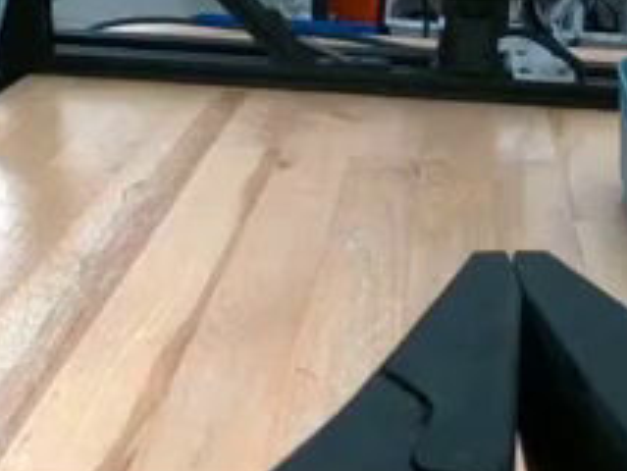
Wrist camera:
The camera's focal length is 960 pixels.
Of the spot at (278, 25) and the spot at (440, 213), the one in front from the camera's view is the spot at (440, 213).
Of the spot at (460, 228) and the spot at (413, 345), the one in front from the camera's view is the spot at (413, 345).
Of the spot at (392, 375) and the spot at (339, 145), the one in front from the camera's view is the spot at (392, 375).
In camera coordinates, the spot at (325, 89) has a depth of 74.6 centimetres.
